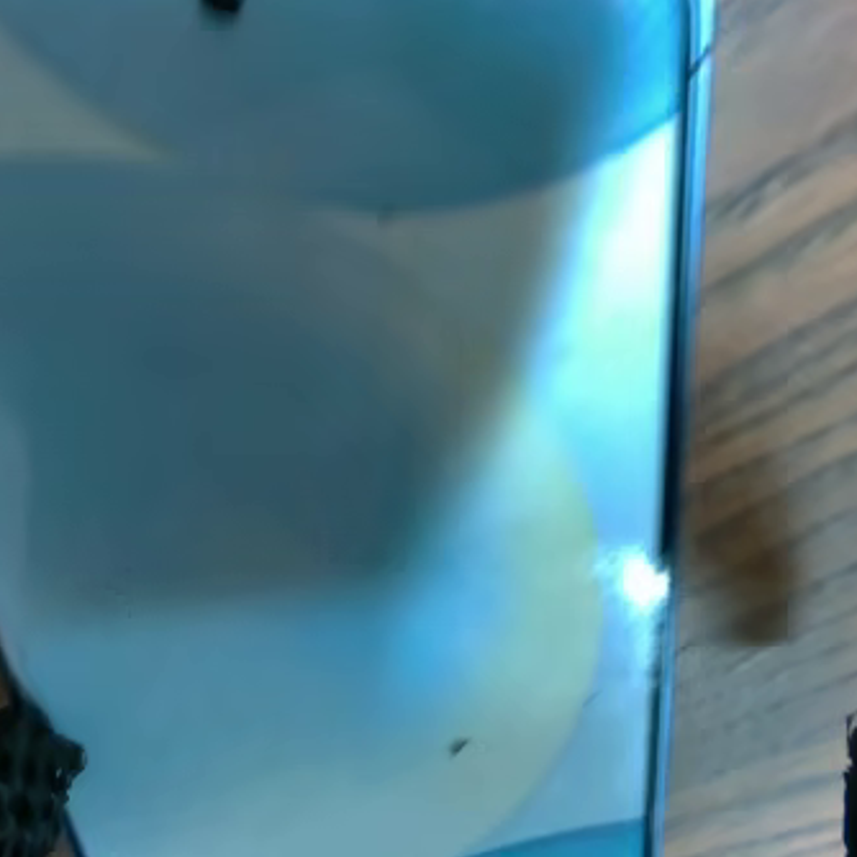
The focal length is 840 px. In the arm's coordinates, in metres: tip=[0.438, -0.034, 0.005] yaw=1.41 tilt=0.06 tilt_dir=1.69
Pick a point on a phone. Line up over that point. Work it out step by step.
Phone: at (263, 237)
Spot straight below the gripper: (452, 740)
Gap right in the image ≈ -0.017 m
Gap up in the image ≈ 0.058 m
Image right, in the arm's axes = (cos(yaw), sin(yaw)) = (cos(1.41), sin(1.41)) = (0.160, 0.987)
Image up, in the arm's axes = (-sin(yaw), cos(yaw)) = (-0.987, 0.160)
Move = gap right × image right + gap up × image up = -0.017 × (0.160, 0.987) + 0.058 × (-0.987, 0.160) = (-0.060, -0.007) m
New position = tip + move = (0.438, -0.034) + (-0.060, -0.007) = (0.378, -0.041) m
Length of the move = √((-0.060)² + (-0.007)²) = 0.060 m
Lined up already (within 0.02 m)? 0.060 ≥ 0.02, so no
